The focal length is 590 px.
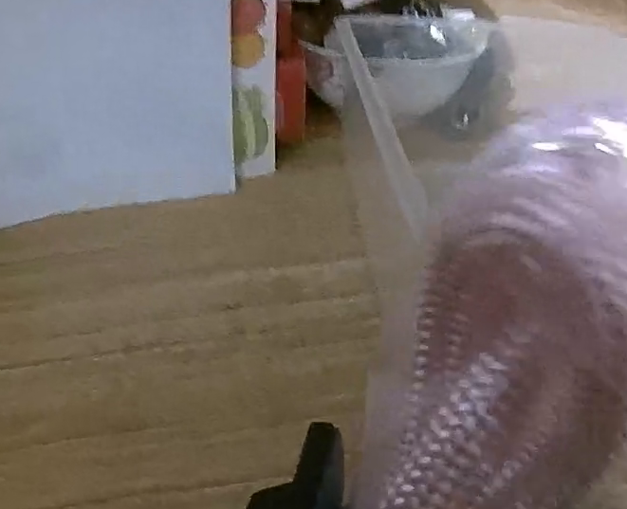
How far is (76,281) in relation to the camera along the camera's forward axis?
218mm

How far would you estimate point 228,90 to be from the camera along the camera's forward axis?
231 mm

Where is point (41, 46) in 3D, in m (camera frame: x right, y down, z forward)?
(-0.108, -0.080, 0.199)

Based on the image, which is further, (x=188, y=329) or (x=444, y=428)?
(x=188, y=329)

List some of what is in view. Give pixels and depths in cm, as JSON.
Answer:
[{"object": "white file box", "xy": [70, 59], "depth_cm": 20.6}, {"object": "wooden desk", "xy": [108, 343], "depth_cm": 19.4}]

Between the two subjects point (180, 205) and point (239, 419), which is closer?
point (239, 419)

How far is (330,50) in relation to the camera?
0.829 ft

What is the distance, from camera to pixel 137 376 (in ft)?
0.601

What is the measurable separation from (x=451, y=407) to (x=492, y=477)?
0.011 meters

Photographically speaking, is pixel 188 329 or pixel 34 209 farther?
pixel 34 209

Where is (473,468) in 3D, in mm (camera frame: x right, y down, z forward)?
(21, 29, 72)

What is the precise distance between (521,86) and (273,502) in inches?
9.29

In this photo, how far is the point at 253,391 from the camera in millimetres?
180

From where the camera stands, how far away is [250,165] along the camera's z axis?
267 millimetres

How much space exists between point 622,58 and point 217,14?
19.3cm

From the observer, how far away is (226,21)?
8.32 inches

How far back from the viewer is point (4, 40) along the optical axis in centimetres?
19.4

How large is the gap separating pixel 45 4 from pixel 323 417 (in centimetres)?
17.9
